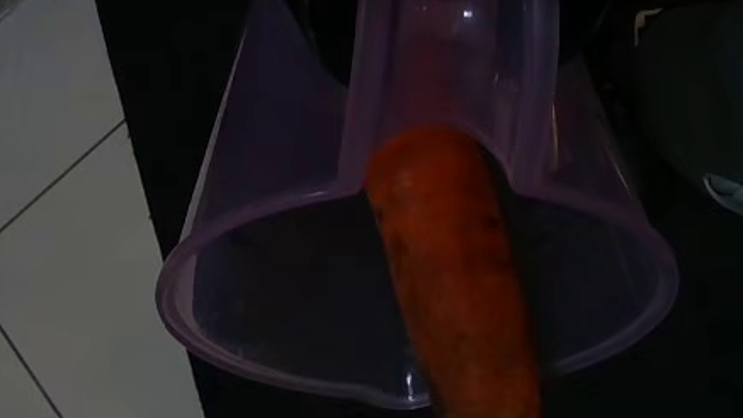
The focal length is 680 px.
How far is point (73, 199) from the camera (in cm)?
70.4
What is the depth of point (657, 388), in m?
0.57
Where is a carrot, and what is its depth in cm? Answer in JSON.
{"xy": [453, 213], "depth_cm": 9.2}
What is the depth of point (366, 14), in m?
0.08
